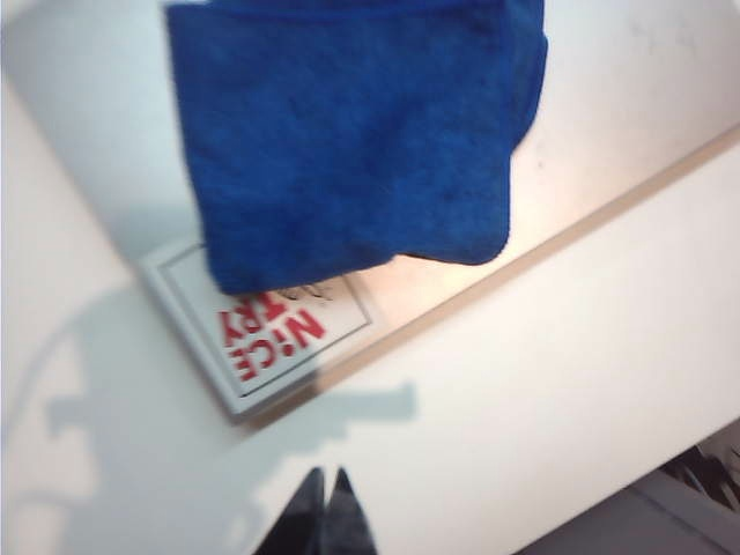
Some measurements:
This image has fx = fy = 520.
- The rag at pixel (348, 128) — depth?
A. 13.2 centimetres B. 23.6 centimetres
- B
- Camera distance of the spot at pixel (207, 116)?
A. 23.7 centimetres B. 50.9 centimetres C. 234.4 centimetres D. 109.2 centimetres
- A
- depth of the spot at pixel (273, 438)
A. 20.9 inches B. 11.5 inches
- B
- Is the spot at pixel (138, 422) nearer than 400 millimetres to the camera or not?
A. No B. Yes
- B
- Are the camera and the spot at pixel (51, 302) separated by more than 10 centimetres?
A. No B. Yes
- B
